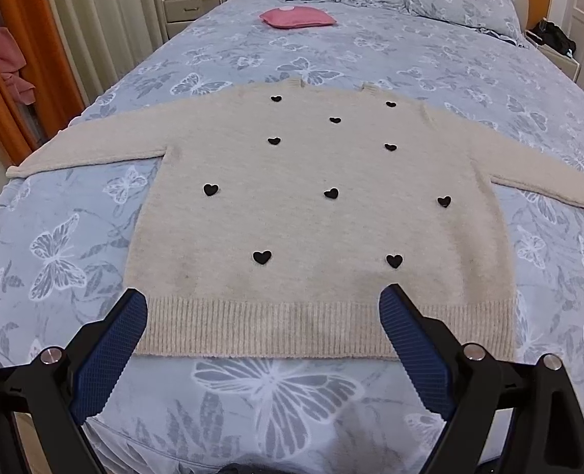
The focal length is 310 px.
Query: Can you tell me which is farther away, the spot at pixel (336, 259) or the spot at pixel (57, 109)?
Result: The spot at pixel (57, 109) is further away.
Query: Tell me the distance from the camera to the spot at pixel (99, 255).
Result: Close to 339 mm.
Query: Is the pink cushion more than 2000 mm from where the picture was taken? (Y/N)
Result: N.
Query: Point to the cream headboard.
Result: I can't see the cream headboard here.
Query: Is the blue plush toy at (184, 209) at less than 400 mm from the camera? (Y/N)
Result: I can't answer that: there isn't a blue plush toy in the photo.
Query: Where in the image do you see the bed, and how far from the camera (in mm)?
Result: (262, 399), 256 mm
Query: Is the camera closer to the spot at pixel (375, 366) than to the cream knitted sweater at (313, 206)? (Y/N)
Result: Y.
